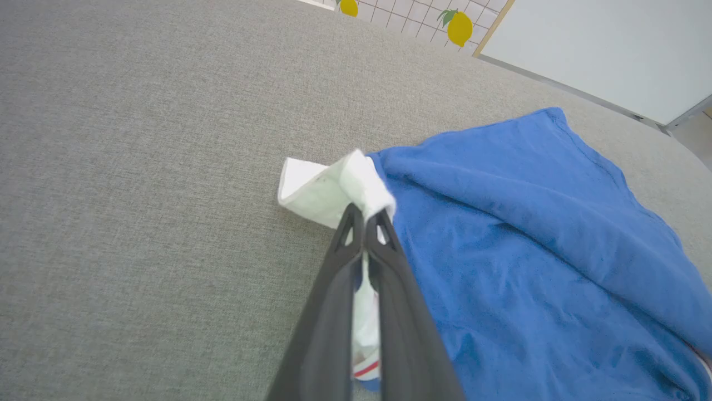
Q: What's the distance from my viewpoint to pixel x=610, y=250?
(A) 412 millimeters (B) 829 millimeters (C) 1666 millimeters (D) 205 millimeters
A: (D)
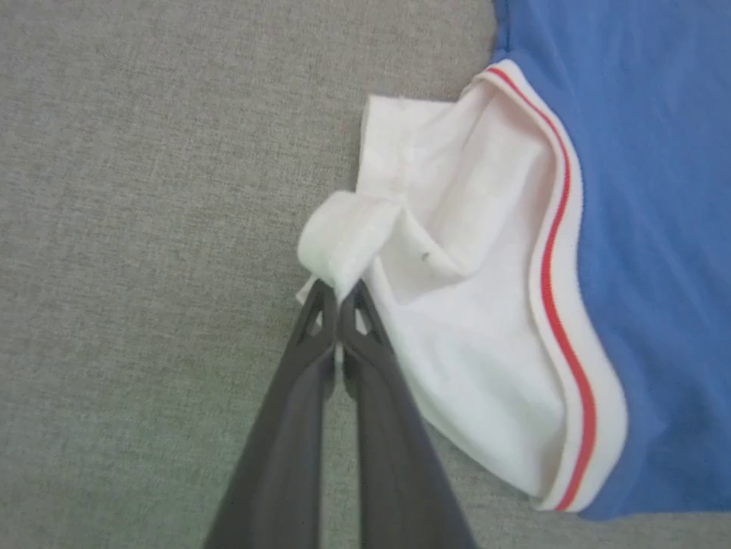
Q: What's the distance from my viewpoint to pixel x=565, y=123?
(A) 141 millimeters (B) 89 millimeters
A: (A)
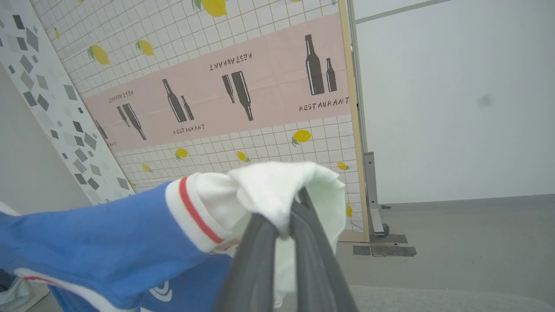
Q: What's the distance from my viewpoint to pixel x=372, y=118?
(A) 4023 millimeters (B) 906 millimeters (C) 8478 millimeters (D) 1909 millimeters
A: (B)
